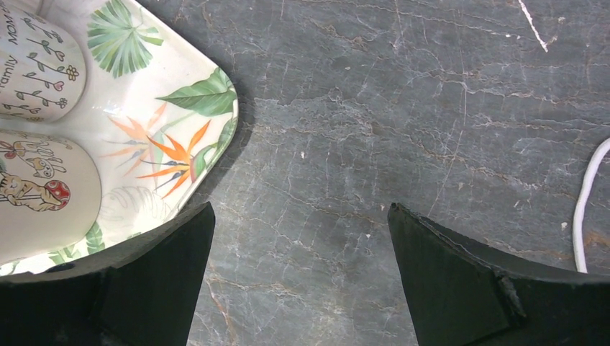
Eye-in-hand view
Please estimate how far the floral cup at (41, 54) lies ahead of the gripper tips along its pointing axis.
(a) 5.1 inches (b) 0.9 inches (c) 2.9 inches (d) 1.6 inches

a

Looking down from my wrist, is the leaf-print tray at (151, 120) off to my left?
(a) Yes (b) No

a

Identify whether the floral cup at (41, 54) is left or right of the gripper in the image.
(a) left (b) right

a

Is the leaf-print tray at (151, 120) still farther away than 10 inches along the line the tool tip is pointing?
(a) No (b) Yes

a

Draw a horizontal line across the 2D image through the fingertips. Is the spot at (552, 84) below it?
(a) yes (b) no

b

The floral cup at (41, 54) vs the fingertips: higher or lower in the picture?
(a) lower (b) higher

b

